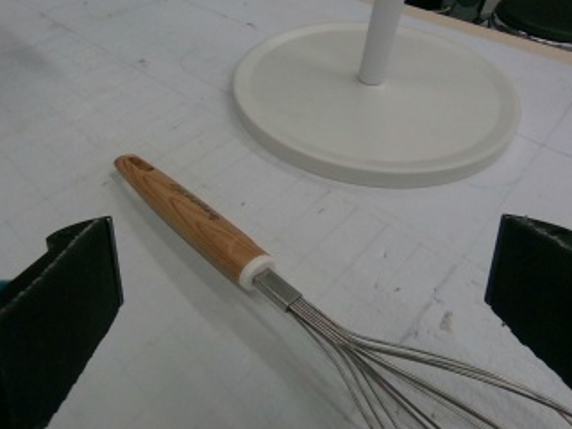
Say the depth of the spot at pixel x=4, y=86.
12 in

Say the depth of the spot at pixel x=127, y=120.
11 in

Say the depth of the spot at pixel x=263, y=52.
13 in

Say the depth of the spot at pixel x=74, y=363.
3 in

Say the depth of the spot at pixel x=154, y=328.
7 in

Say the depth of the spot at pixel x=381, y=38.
11 in

